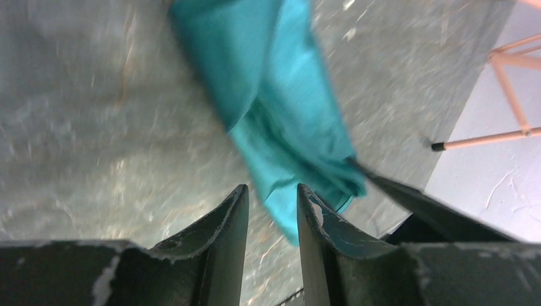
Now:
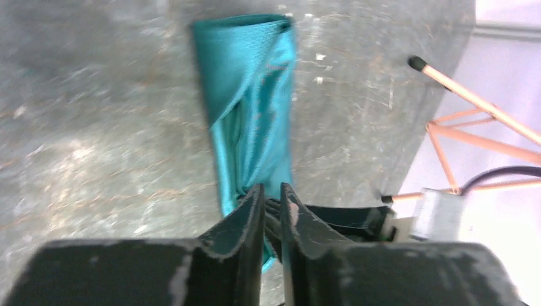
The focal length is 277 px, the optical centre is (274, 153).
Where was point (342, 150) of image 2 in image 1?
[385, 109]
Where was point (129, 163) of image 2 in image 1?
[128, 195]
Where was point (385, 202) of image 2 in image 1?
[436, 150]
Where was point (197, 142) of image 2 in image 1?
[205, 150]
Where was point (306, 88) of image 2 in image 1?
[335, 49]
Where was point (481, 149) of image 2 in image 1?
out of view
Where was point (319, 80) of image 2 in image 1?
[351, 34]
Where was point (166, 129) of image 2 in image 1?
[162, 147]
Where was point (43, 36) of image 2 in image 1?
out of view
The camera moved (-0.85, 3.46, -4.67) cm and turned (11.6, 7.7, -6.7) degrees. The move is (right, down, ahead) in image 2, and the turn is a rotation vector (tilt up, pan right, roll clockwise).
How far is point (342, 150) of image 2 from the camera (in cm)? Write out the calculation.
Match in image 1: (385, 109)
Lens distortion: small
Without the rotation = (385, 109) rotated by (-11.6, -7.7, 6.7) degrees = (344, 177)
Shift in y = 177 - 150 = 27 px
Pixels from centre = 177 - 153 = 24 px
Depth = (focal length × move down - pixels from centre × move ahead) / shift = (277 × 3.46 - 24 × (-4.67)) / 27 = (958.42 - (-112.08)) / 27 = 1070.5 / 27 = 39.6 cm
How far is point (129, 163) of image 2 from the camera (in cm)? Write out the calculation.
Match in image 1: (128, 195)
Lens distortion: small
Without the rotation = (128, 195) rotated by (-11.6, -7.7, 6.7) degrees = (59, 239)
Shift in y = 239 - 163 = 76 px
Pixels from centre = 239 - 153 = 86 px
Depth = (focal length × move down - pixels from centre × move ahead) / shift = (277 × 3.46 - 86 × (-4.67)) / 76 = (958.42 - (-401.62)) / 76 = 1360.04 / 76 = 17.9 cm
